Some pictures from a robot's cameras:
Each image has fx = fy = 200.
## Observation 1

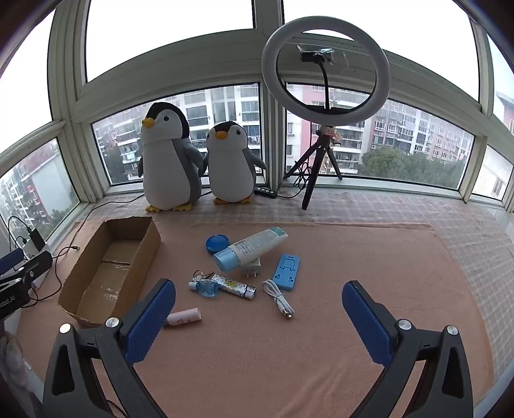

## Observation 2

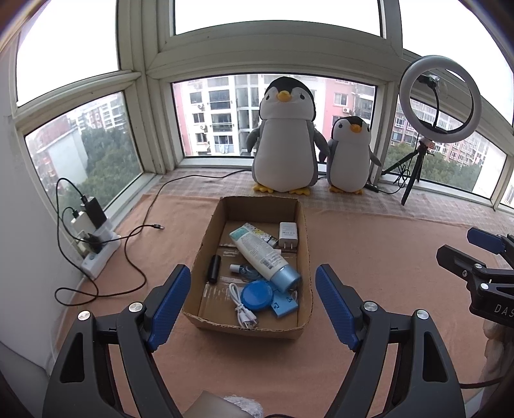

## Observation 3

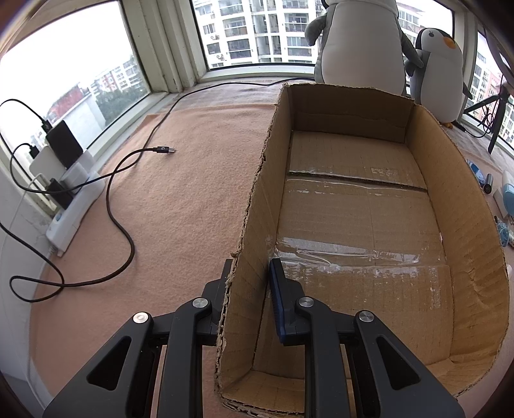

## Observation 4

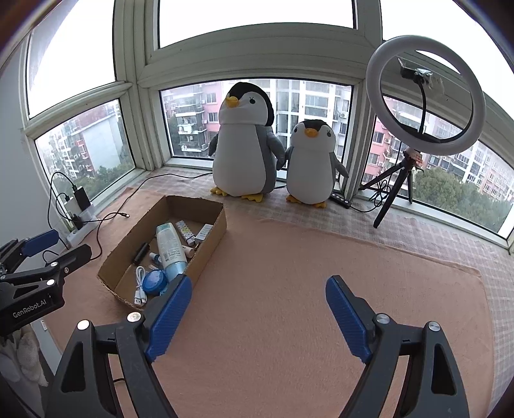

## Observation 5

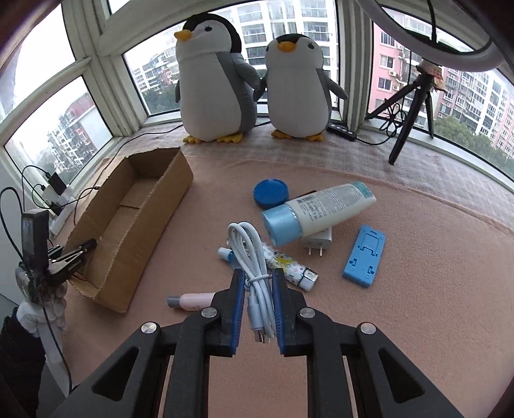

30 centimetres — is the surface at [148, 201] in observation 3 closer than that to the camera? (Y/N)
Y
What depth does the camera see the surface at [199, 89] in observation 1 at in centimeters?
44
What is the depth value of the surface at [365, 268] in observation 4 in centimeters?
35
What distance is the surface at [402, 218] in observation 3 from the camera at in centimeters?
14
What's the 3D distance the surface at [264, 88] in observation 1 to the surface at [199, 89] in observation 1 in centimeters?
18
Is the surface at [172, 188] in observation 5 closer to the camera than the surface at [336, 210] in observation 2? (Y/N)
Y
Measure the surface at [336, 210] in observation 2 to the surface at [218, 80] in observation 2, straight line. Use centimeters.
50
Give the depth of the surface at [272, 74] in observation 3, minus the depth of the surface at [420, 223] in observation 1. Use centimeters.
-7
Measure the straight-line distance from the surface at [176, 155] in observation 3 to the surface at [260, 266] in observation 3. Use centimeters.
19
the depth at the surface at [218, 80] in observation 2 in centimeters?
49
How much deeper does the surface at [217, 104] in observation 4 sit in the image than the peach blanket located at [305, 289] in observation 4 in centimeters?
21
